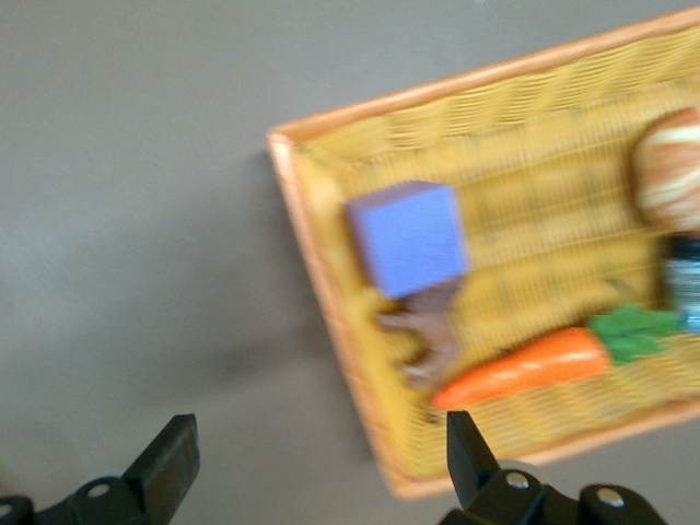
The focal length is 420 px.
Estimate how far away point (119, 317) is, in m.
0.341
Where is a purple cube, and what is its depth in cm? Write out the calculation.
Position in the image: (407, 224)
Endpoints: (361, 253), (459, 222)
Apparent size = √((459 - 361)² + (253 - 222)²) = 103 px
Physical size ≈ 6.9 cm
Distance from the camera = focal length · physical size / apparent size = 420 · 6.9 / 103 = 28.1 cm
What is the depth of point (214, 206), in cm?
33.0
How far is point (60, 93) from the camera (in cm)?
30.7
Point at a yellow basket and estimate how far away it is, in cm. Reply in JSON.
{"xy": [533, 133], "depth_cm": 33.4}
